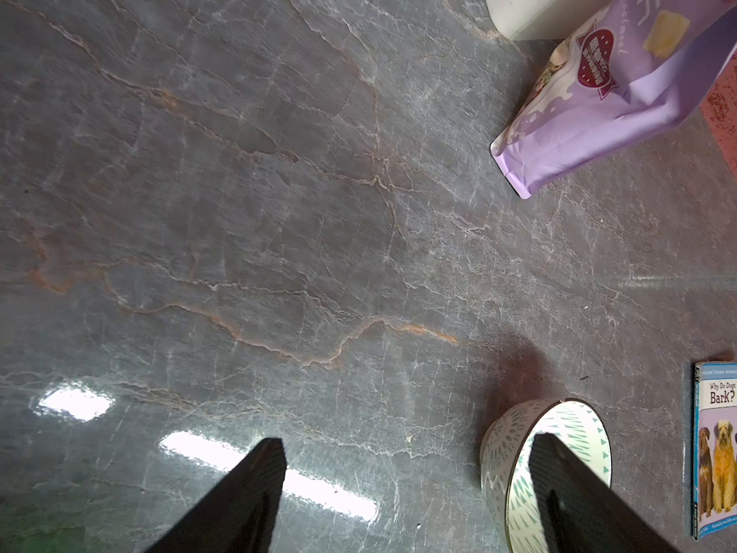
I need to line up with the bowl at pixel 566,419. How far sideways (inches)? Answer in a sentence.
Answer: Lining my fingers up with the bowl at pixel 566,419 takes a sideways move of 5.2 in to the right.
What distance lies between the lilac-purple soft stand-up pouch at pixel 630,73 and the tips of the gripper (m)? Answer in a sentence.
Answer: Measured from the fingertips, the lilac-purple soft stand-up pouch at pixel 630,73 is 0.231 m away.
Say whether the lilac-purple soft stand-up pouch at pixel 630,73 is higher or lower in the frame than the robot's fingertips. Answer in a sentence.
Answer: In the frame, the lilac-purple soft stand-up pouch at pixel 630,73 appears higher than the robot's fingertips.
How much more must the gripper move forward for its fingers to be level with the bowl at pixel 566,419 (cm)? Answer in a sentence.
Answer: The forward distance from the fingertips along the gripper's axis to the bowl at pixel 566,419 is 11.7 cm.
